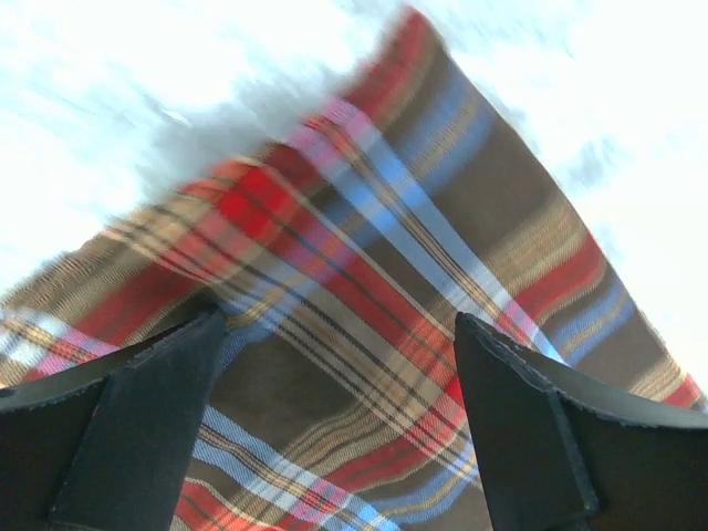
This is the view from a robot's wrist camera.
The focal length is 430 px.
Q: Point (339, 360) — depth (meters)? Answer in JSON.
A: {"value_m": 0.164}
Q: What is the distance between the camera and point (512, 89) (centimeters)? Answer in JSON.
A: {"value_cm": 15.3}
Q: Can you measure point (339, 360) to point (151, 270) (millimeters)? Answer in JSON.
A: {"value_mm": 73}
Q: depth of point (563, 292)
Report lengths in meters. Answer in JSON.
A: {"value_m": 0.181}
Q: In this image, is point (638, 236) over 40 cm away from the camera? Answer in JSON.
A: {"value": false}
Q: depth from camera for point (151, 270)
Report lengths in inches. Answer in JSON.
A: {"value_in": 5.4}
